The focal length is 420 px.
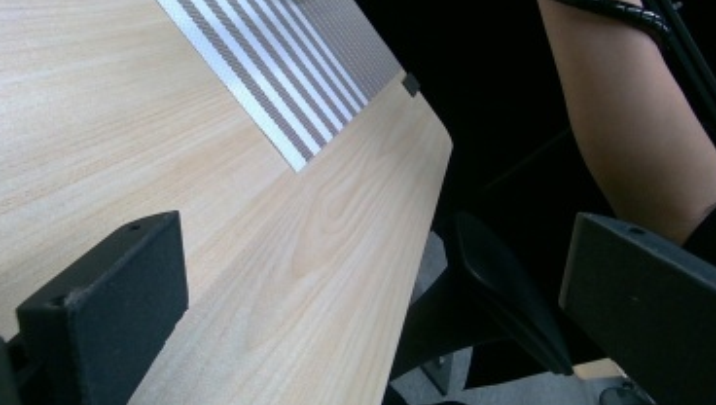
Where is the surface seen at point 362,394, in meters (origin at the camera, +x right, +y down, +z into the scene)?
(0.002, 0.083, 0.183)

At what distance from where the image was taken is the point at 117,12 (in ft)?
0.578

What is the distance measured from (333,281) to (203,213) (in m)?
0.073

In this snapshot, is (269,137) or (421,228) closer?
(269,137)

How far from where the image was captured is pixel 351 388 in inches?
7.07

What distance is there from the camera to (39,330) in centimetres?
4.9

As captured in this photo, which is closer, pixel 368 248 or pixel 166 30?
pixel 166 30

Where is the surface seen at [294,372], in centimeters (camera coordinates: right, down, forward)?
(-2.4, 6.5, 16.0)

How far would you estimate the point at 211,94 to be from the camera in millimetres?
199

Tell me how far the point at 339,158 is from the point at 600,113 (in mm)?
209

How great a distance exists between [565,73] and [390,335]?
248 mm

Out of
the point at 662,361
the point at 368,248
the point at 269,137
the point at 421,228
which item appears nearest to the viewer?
the point at 662,361

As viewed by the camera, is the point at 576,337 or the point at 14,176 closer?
the point at 14,176

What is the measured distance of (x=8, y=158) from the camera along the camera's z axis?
11.6 cm

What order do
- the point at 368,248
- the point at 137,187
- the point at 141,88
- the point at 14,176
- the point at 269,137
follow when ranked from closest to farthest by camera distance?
1. the point at 14,176
2. the point at 137,187
3. the point at 141,88
4. the point at 269,137
5. the point at 368,248

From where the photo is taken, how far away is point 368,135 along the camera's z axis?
0.318 metres

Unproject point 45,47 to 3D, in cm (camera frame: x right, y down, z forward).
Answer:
(-11.0, -5.4, 14.2)

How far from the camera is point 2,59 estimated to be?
128 millimetres

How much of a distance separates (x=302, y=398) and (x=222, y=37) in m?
0.187

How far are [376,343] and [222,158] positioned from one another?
0.114 m

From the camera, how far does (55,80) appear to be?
139 mm

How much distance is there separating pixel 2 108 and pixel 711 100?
1.344m

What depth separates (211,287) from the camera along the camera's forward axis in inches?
5.87
